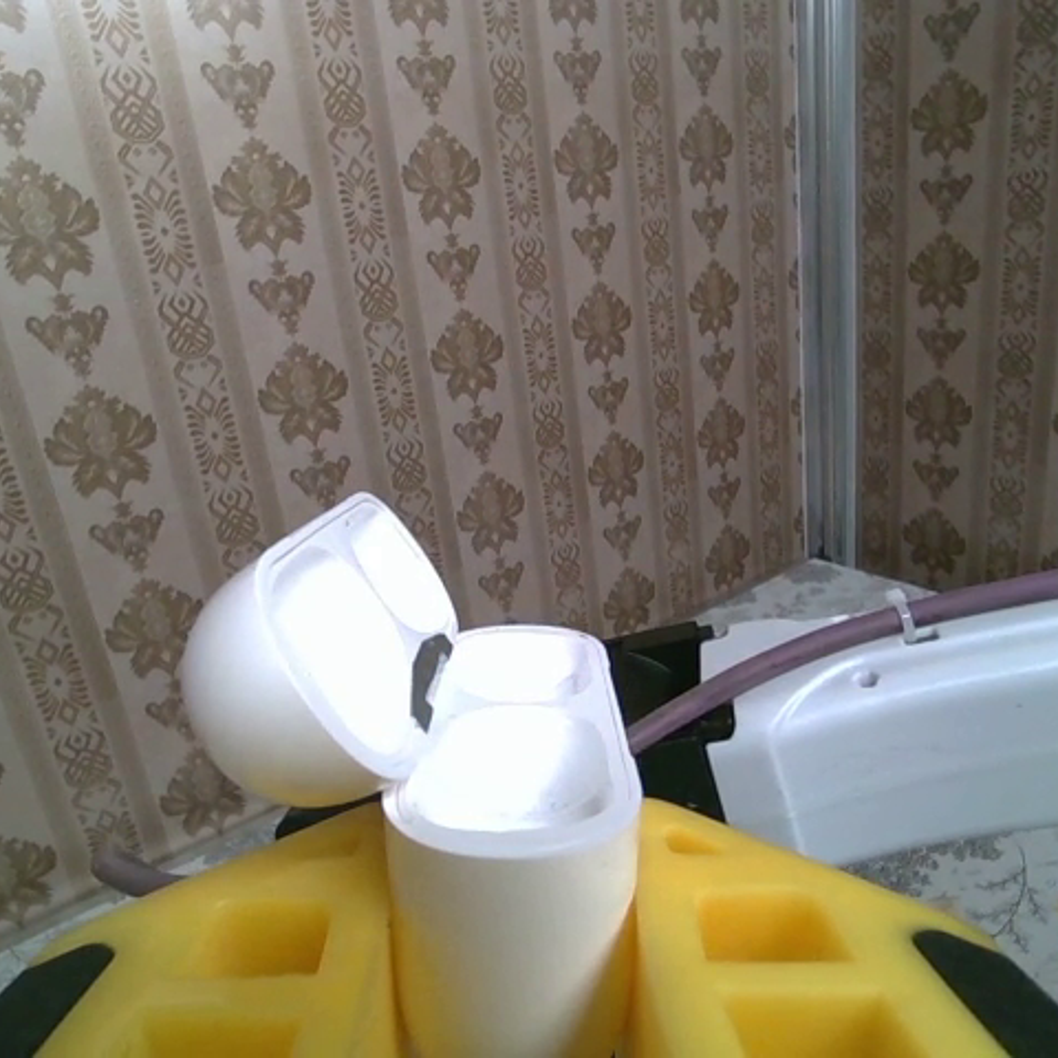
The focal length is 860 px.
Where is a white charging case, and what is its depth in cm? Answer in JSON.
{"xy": [510, 880], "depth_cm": 6.1}
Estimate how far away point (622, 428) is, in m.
0.80
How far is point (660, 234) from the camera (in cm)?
77.6
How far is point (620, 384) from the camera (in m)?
0.79
